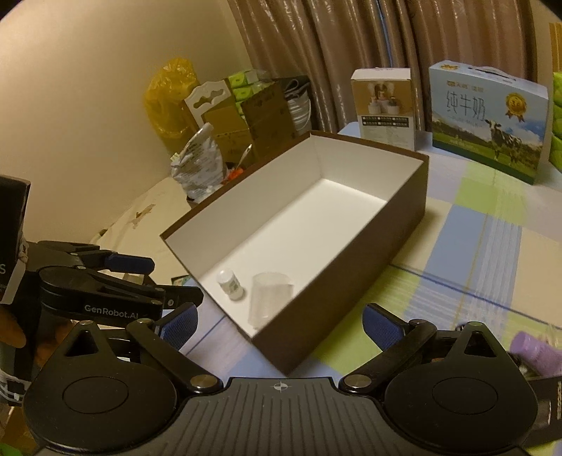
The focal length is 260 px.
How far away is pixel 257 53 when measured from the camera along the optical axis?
1523mm

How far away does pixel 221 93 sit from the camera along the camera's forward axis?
1.348 meters

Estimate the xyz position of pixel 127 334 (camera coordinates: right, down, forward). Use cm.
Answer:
(-5.4, 3.3, 7.8)

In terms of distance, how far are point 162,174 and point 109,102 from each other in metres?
0.609

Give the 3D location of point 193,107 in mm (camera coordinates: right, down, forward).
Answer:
(-467, -731, 1240)

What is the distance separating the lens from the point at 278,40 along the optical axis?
1.379m

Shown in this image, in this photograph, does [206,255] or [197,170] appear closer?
[206,255]

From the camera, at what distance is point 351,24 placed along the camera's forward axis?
104.5cm

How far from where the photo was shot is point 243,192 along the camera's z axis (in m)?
0.438

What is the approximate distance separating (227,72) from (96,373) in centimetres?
202.4

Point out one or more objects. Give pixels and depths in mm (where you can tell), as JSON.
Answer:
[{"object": "clear plastic cup", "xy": [269, 298]}, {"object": "small white bottle", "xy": [230, 281], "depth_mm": 365}, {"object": "purple cylinder", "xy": [537, 354]}]

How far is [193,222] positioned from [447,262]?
1.279ft

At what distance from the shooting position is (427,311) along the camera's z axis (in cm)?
29.1

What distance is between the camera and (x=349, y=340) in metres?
0.301

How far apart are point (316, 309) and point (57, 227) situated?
1642 millimetres

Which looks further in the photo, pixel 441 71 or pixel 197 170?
pixel 197 170

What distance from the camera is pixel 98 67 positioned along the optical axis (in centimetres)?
97.4

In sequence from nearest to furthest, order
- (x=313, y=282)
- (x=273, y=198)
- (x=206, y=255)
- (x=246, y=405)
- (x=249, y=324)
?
(x=246, y=405)
(x=313, y=282)
(x=249, y=324)
(x=206, y=255)
(x=273, y=198)
